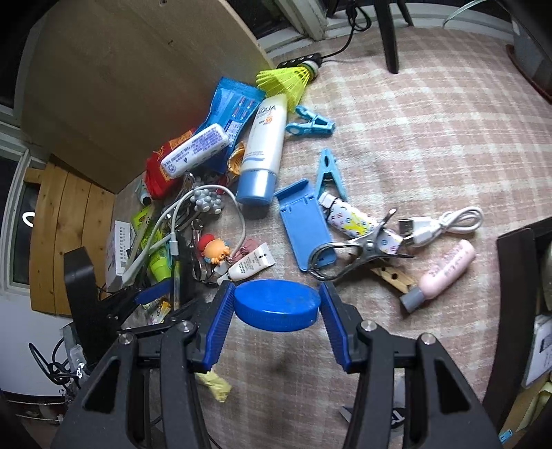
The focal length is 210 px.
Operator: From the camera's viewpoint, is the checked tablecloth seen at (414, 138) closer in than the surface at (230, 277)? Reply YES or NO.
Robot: YES
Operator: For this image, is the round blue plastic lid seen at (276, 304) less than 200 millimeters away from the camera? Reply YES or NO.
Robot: YES
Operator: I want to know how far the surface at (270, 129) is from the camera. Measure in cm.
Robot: Approximately 21.1 centimeters
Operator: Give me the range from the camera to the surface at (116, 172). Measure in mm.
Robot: Approximately 400 millimeters
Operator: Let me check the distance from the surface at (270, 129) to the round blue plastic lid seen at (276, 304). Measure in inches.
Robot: Approximately 7.1 inches
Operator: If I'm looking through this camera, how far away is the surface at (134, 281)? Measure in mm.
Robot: Approximately 294 millimeters
